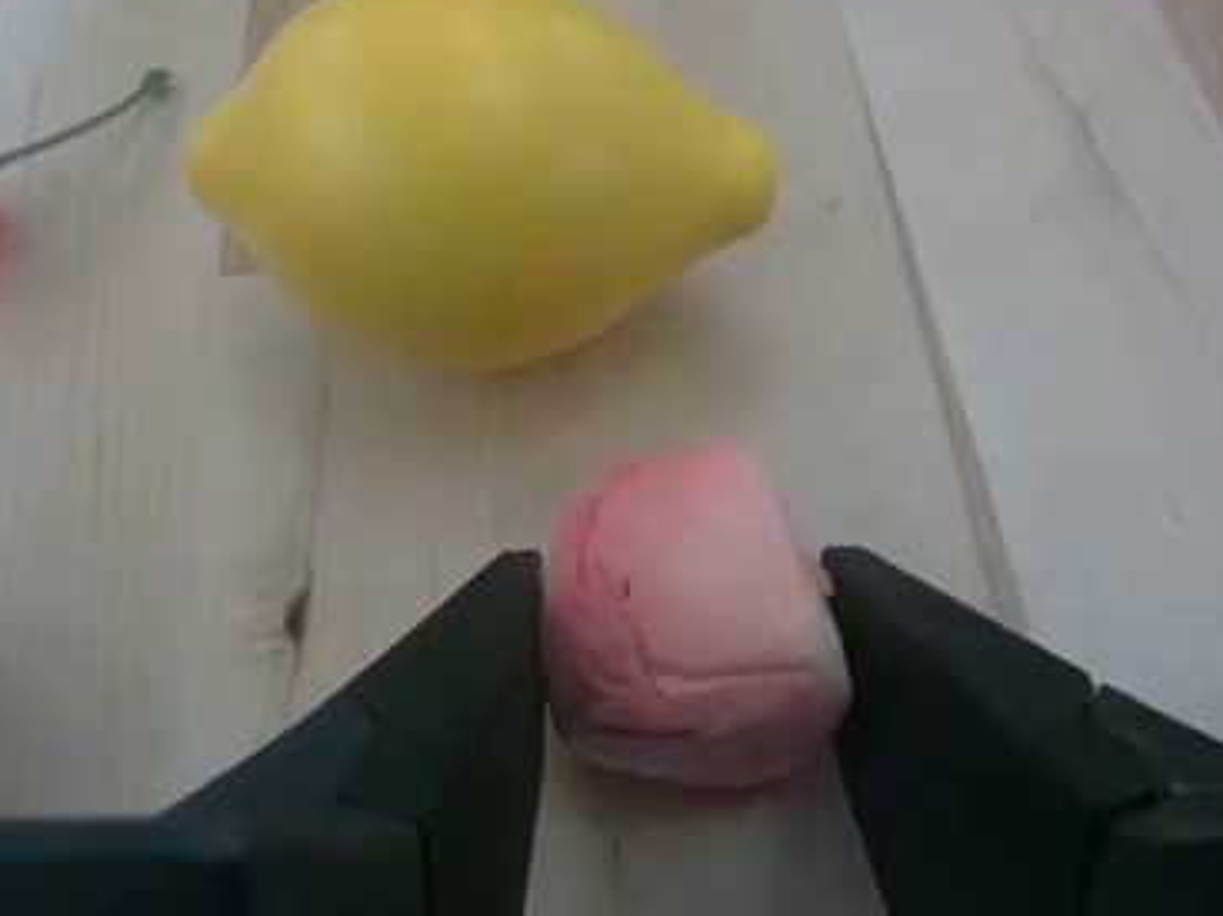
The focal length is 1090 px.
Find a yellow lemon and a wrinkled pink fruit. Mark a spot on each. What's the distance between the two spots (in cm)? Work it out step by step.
Yellow lemon: pixel (468, 168), depth ≈ 10.5 cm
Wrinkled pink fruit: pixel (698, 681), depth ≈ 9.2 cm
Offset across the image ≈ 5.1 cm
Depth offset = 10.5 - 9.2 = 1.3 cm
Straight-line distance = sqrt(offset across the image^2 + depth offset^2) = sqrt(5.1^2 + 1.3^2) = 5.3 cm
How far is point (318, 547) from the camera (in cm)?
12.3
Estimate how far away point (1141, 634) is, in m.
0.11
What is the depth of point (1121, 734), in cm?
6.6
